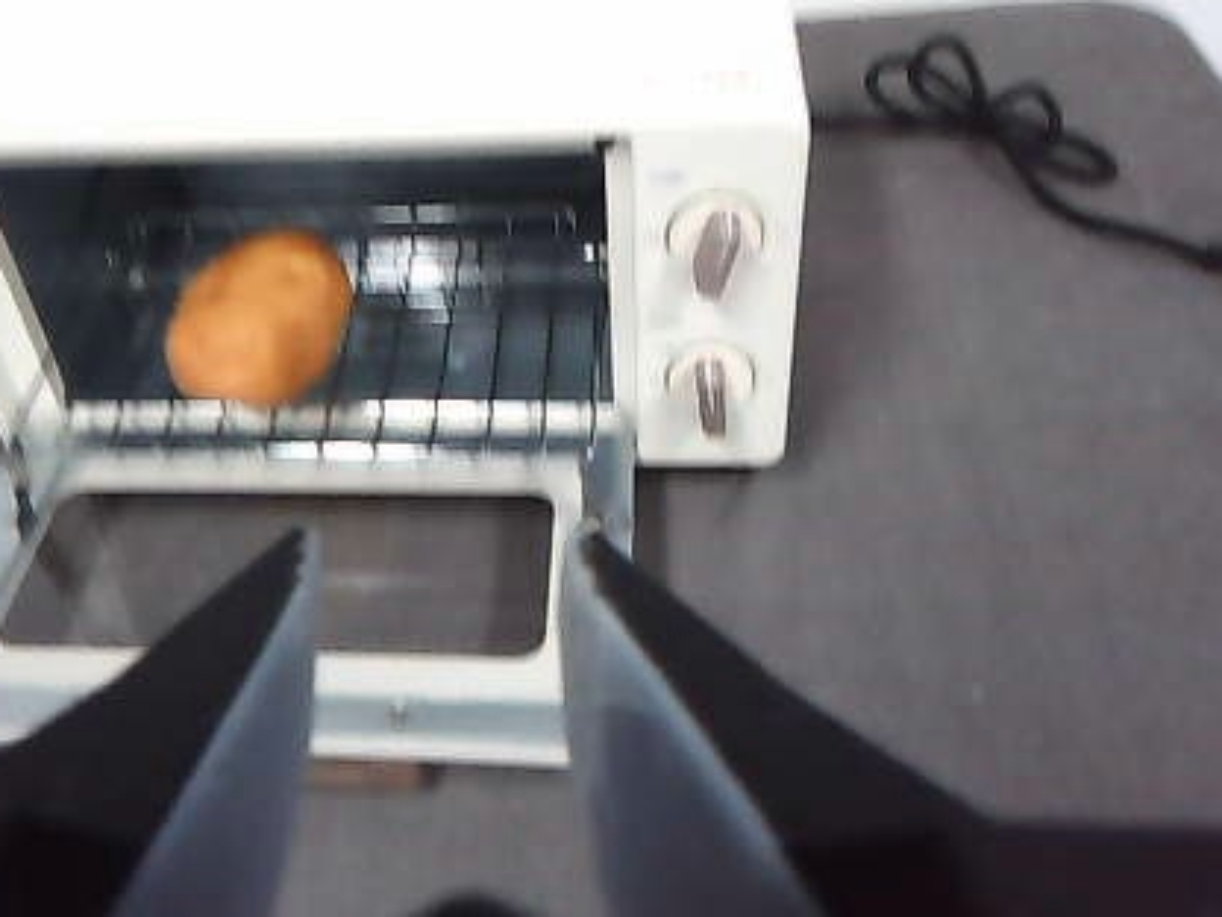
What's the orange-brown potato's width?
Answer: Approx. 70 millimeters
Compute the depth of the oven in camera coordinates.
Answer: Approx. 501 millimeters
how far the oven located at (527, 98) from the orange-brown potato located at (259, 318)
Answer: Approx. 140 millimeters
